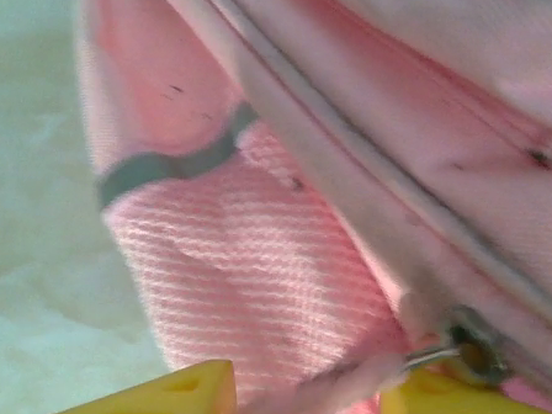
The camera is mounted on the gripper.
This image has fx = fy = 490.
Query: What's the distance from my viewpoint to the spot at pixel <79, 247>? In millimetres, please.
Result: 204
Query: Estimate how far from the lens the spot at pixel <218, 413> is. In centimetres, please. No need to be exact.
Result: 8
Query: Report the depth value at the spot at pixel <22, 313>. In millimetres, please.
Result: 195
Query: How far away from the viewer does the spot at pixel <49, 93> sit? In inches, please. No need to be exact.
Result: 9
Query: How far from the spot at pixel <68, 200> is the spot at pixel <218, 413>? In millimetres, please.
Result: 154
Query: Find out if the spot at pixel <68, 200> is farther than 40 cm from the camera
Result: Nope
